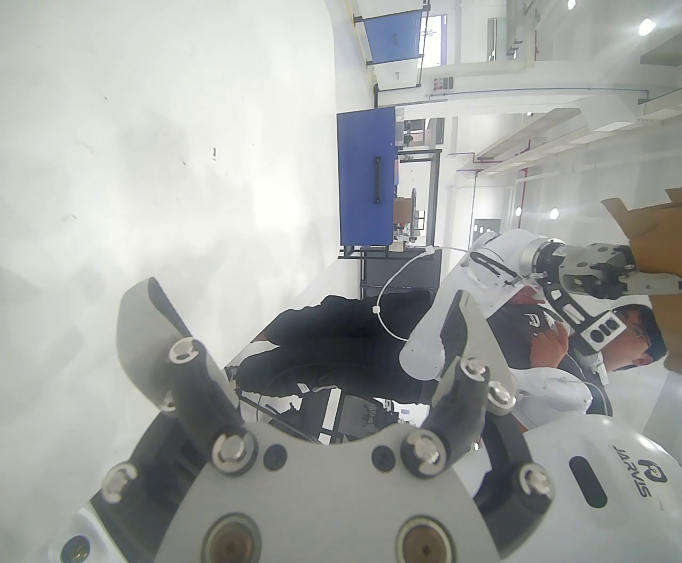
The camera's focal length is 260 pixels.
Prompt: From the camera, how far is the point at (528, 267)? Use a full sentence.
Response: Seen from the camera, the point at (528, 267) lies at a depth of 0.373 m.

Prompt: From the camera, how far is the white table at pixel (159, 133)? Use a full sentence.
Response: Seen from the camera, the white table at pixel (159, 133) lies at a depth of 0.181 m.

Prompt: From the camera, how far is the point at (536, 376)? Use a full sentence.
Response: Seen from the camera, the point at (536, 376) lies at a depth of 0.523 m.

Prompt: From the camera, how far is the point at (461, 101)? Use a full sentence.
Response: Seen from the camera, the point at (461, 101) lies at a depth of 5.085 m.

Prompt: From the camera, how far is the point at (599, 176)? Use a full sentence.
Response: Seen from the camera, the point at (599, 176) lies at a depth of 4.970 m.

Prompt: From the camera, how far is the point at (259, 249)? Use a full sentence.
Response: Seen from the camera, the point at (259, 249) lies at a depth of 0.324 m.

